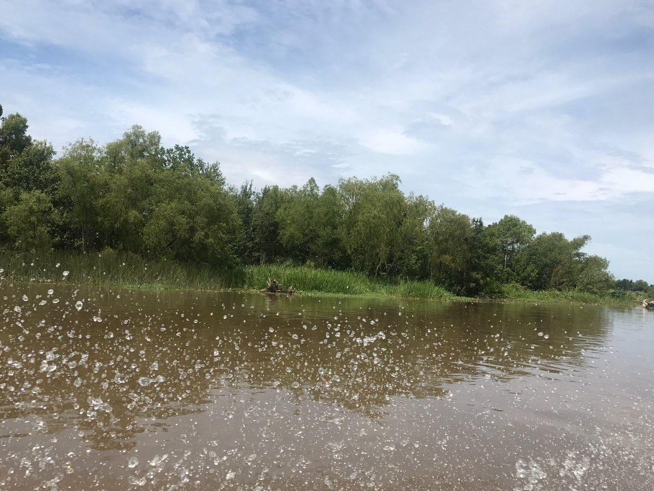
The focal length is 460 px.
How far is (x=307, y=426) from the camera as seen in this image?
4.18m

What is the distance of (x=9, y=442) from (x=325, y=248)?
35.4 m

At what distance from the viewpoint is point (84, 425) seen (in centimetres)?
383

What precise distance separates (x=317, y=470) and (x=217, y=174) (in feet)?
140

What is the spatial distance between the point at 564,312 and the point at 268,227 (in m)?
24.8

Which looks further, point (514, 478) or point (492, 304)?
point (492, 304)

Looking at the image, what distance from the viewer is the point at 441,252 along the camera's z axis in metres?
38.0

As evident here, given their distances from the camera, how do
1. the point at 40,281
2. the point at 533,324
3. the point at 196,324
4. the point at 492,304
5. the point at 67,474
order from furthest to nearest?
the point at 492,304
the point at 40,281
the point at 533,324
the point at 196,324
the point at 67,474

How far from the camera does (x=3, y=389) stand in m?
4.59

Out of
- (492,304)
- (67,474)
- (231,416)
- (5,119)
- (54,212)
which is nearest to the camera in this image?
(67,474)

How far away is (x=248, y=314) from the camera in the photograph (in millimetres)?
12515

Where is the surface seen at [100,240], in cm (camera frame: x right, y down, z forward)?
(-1325, -29, 2671)

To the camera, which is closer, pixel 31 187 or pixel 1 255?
pixel 1 255

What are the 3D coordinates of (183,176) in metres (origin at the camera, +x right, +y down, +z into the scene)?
(-9.29, -4.48, 29.57)

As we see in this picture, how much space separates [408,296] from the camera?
3121cm

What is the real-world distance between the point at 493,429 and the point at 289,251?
121 ft

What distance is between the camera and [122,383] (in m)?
5.05

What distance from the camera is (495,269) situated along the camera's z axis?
127 ft

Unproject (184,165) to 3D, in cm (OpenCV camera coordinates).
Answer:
(-965, -542, 3085)

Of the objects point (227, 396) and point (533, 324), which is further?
point (533, 324)

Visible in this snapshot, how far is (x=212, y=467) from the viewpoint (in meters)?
3.26

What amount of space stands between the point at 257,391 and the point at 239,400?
1.21 feet

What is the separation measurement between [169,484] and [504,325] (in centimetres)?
1312
